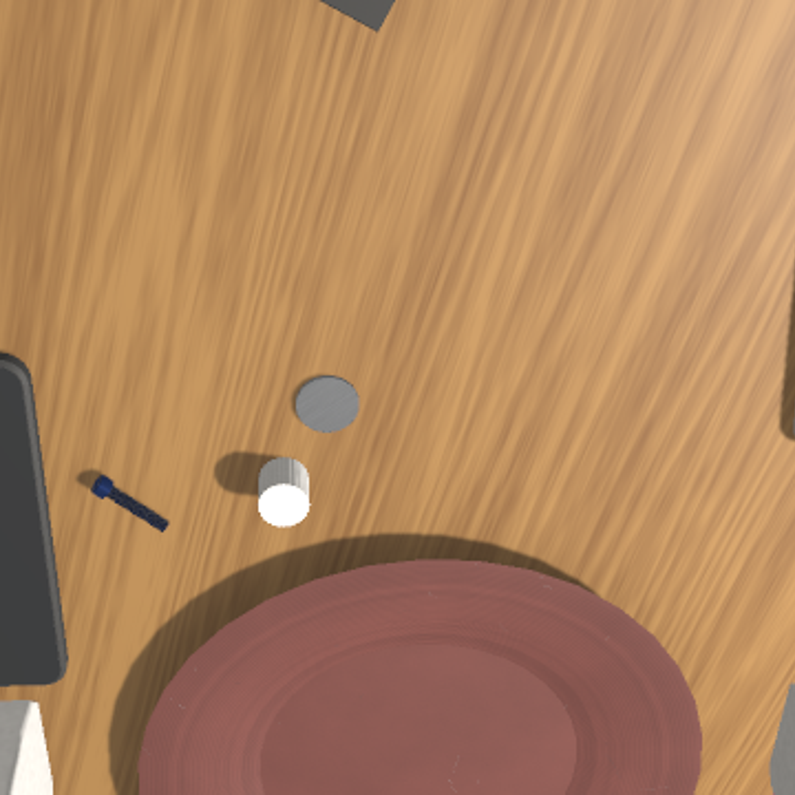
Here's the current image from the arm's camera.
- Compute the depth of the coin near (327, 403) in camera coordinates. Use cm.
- 42.7 cm
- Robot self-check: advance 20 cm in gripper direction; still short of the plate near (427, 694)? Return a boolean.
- True
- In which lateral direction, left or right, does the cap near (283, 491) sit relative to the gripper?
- Left
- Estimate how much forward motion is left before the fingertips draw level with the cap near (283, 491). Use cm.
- 25.7 cm
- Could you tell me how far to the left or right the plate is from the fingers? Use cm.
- 3.6 cm to the right
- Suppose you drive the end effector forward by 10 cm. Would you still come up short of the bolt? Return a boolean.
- True
